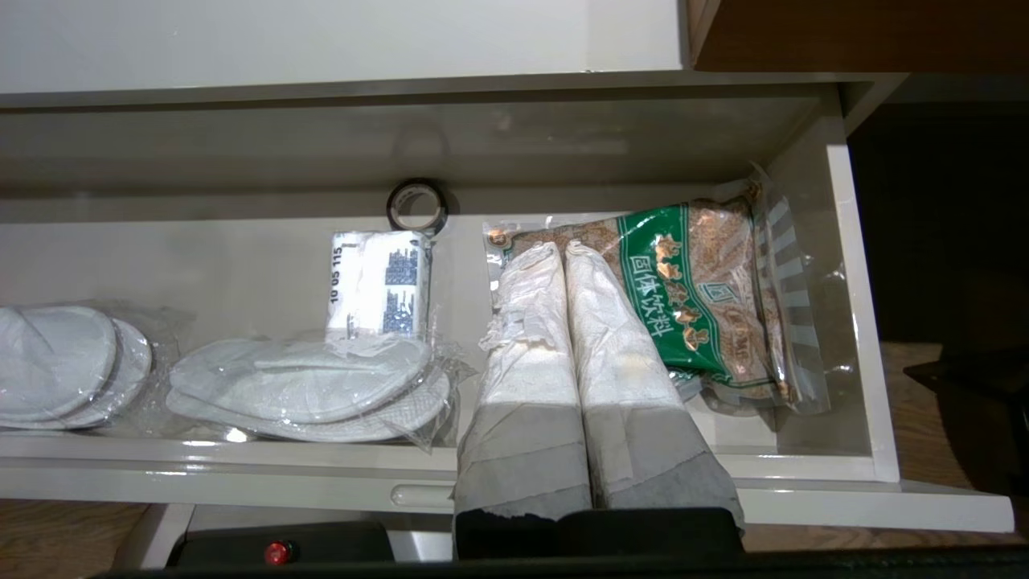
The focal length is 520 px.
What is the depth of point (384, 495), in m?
0.33
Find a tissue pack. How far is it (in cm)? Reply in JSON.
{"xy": [379, 281], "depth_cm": 47.9}
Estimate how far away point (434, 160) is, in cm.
48.0
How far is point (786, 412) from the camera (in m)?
0.45
